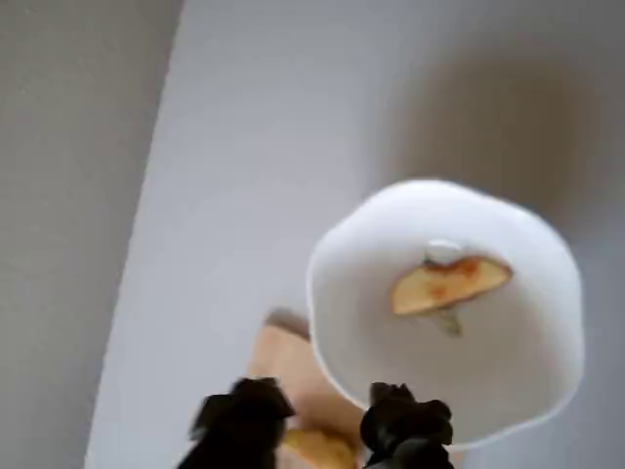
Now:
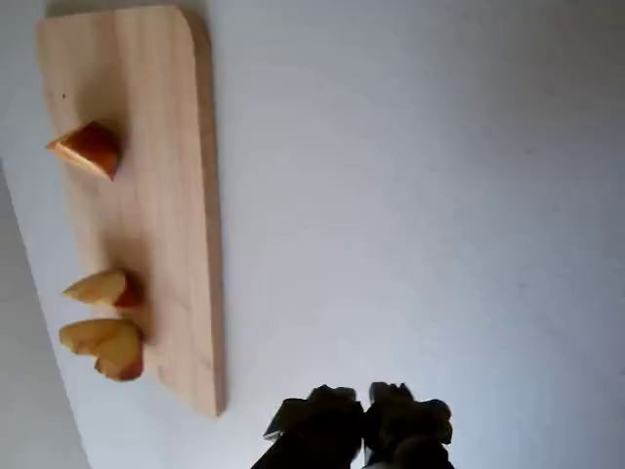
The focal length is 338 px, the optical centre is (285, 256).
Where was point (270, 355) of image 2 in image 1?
out of view
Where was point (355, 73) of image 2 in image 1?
out of view
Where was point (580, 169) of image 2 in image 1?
out of view
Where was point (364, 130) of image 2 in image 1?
out of view
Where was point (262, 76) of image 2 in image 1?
[524, 433]
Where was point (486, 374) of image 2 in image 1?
out of view
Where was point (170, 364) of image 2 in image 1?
out of view
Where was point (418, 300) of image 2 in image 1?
out of view
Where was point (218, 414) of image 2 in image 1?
out of view
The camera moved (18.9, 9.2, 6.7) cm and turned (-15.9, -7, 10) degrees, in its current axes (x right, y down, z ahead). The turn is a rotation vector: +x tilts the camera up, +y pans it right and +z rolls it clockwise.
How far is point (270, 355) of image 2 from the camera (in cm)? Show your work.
Match in image 1: out of view, so can't triangulate
Depth by eye ≈ 19.3 cm
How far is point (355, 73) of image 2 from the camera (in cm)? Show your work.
Match in image 1: out of view, so can't triangulate
Depth by eye ≈ 11.5 cm
